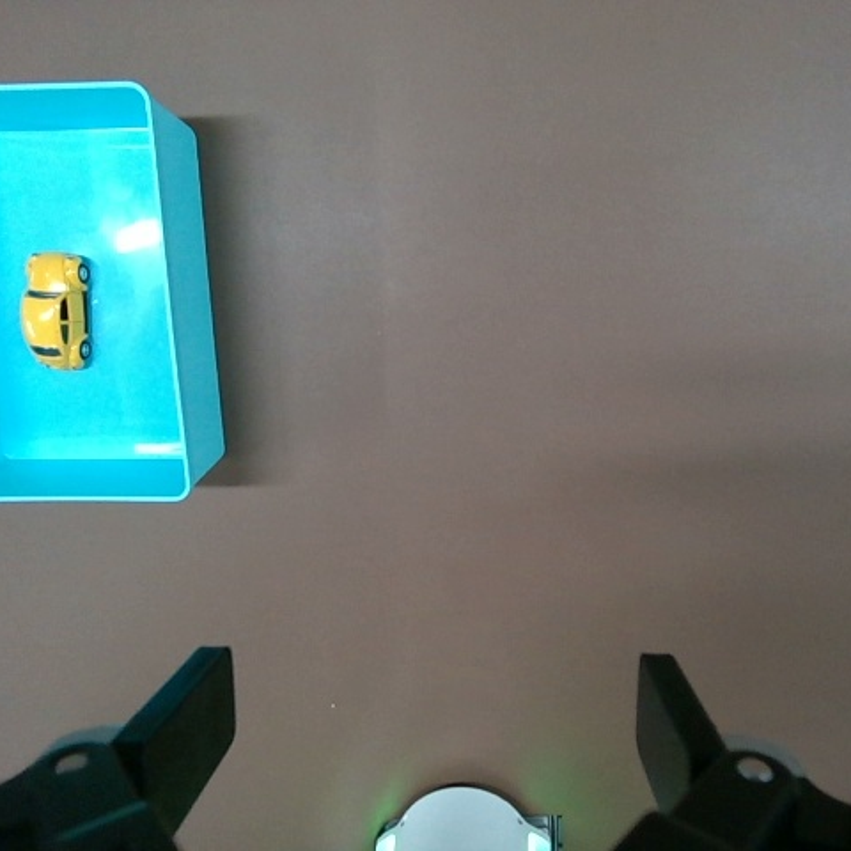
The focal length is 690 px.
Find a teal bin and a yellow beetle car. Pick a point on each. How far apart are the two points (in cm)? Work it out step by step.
Teal bin: pixel (82, 169), depth ~ 61.4 cm
Yellow beetle car: pixel (55, 302), depth ~ 60.4 cm
Difference across the image ~ 12.3 cm
Depth difference = 61.4 - 60.4 = 1.0 cm
Straight-line distance = sqrt(difference across the image**2 + depth difference**2) = sqrt(12.3**2 + 1.0**2) = 12.3 cm
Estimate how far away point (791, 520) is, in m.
0.669
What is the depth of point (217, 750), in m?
0.143
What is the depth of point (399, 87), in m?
0.591
